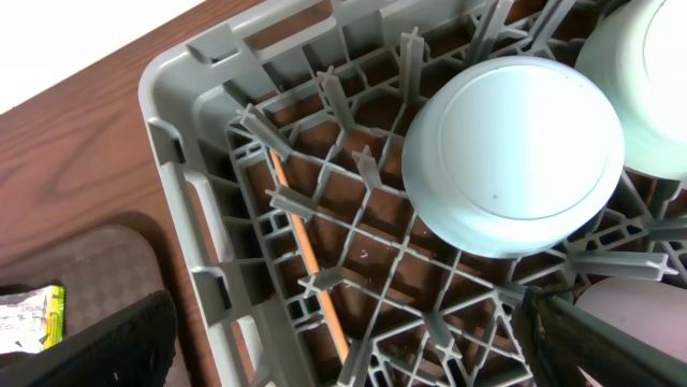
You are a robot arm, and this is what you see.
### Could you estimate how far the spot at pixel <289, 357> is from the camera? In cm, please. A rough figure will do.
roughly 23 centimetres

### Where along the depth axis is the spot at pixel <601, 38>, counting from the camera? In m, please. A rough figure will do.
roughly 0.20 metres

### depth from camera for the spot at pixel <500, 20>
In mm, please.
roughly 209 millimetres

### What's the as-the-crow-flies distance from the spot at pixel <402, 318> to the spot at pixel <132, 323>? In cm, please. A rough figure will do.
roughly 21 centimetres

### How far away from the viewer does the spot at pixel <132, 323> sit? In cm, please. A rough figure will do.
roughly 7 centimetres

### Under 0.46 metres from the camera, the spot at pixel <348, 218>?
yep

